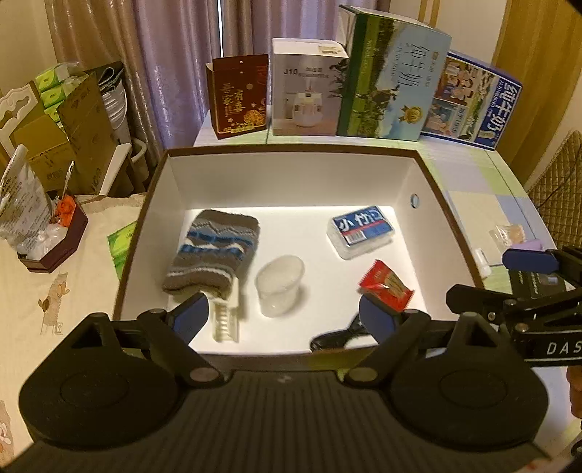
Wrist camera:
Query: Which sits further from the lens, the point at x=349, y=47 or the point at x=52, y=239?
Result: The point at x=52, y=239.
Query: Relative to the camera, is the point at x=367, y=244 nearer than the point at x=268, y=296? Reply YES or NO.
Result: NO.
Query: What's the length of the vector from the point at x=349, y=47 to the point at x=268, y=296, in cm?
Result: Around 44 cm.
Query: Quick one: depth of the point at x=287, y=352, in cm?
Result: Around 29 cm.
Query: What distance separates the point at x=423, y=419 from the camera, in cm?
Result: Around 4 cm.
